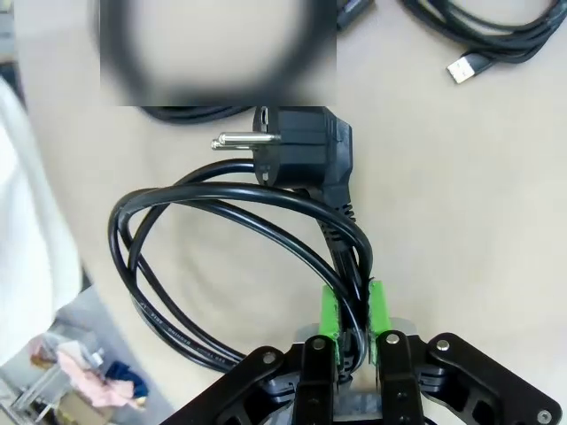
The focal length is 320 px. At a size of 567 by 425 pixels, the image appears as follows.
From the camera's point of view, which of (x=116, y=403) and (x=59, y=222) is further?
(x=116, y=403)

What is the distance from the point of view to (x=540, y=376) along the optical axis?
0.23 metres

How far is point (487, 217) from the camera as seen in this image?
18.6 centimetres

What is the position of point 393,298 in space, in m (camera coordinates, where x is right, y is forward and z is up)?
(0.082, 0.227, -0.061)

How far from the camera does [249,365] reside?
0.315 ft

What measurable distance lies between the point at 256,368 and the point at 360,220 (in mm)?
136

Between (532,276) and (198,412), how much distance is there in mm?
245

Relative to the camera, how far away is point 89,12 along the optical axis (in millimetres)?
182

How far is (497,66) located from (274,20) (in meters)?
0.14

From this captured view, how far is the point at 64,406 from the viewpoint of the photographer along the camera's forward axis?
210.9 cm

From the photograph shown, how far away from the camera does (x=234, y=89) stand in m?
0.19

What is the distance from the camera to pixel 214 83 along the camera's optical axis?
190 mm

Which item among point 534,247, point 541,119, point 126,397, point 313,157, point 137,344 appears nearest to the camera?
point 313,157

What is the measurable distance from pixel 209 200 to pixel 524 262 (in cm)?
22.2

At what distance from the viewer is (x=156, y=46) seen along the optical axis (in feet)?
0.61

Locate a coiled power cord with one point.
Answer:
(128, 260)

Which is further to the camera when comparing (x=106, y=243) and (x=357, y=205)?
(x=106, y=243)

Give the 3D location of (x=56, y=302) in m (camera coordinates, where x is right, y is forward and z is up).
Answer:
(-0.270, 0.303, -0.100)
